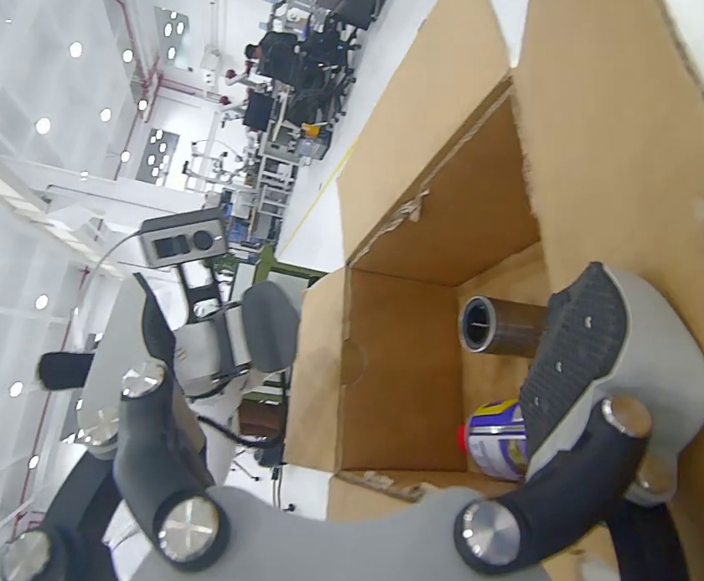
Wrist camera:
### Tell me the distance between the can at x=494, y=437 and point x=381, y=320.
21.6 centimetres

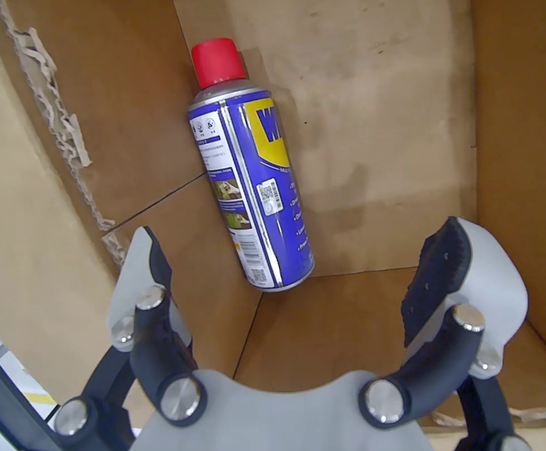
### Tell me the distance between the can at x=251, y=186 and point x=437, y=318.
14.8 centimetres

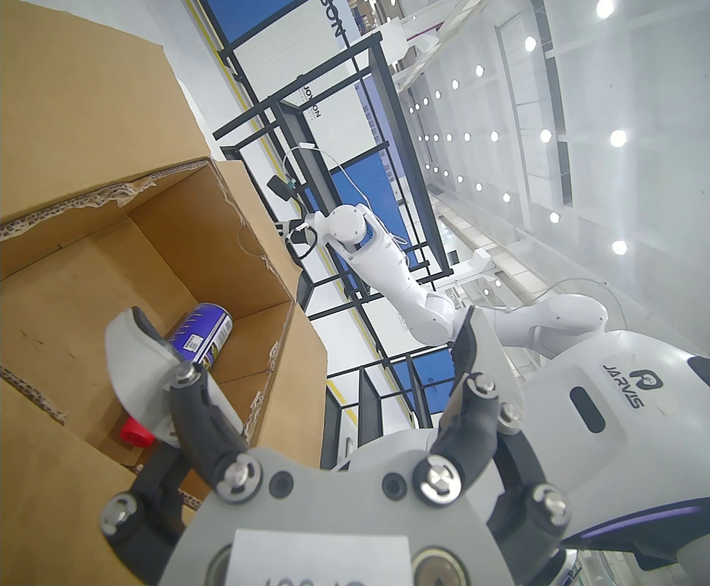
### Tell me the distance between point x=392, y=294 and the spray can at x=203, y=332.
40.5 centimetres

